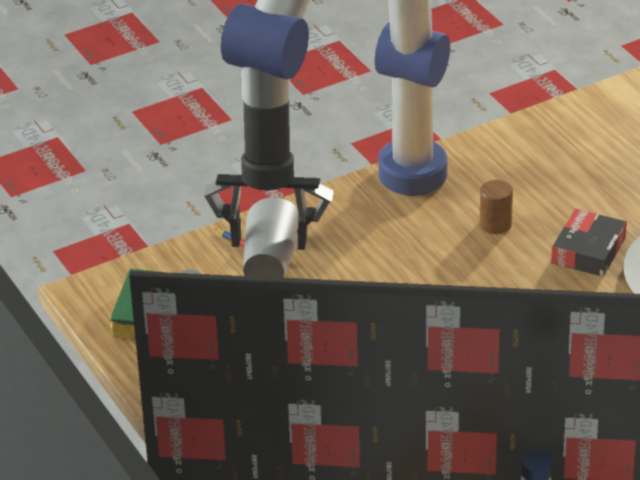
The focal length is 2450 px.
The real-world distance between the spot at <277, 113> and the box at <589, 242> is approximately 0.54 m.
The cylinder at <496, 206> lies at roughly 3.12 m from the camera.
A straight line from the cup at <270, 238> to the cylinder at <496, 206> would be 0.41 m long.
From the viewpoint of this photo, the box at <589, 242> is 3.09 m away.
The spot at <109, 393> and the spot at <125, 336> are 0.08 m apart.
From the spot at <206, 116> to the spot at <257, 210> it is 1.65 m.
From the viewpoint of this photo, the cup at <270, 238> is 2.82 m away.
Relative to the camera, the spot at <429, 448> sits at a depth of 2.55 m.
